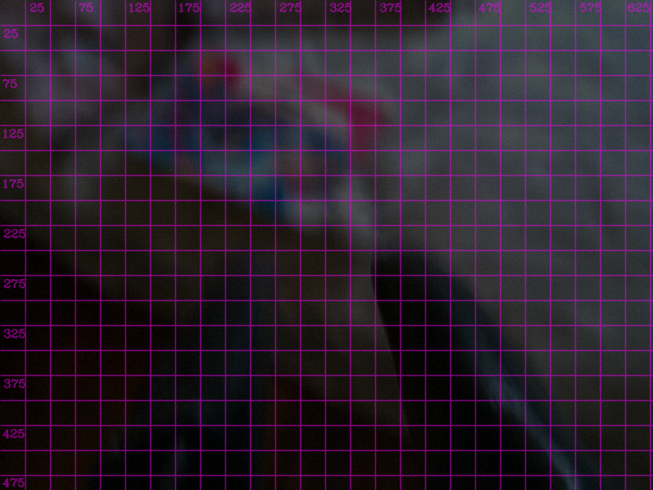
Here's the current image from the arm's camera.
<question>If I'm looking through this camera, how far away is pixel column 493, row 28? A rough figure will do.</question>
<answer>~43 centimetres</answer>
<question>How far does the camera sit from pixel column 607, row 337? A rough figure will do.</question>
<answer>~30 centimetres</answer>
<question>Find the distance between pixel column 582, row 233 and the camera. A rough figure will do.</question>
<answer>~33 centimetres</answer>
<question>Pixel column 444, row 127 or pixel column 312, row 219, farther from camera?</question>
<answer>pixel column 444, row 127</answer>
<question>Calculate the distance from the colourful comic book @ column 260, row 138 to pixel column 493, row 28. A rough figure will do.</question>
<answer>~28 centimetres</answer>
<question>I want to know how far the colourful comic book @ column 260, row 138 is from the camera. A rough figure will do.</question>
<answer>~37 centimetres</answer>
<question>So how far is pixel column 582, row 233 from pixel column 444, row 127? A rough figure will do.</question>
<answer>~15 centimetres</answer>
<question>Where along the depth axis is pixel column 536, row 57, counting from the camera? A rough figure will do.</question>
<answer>~41 centimetres</answer>
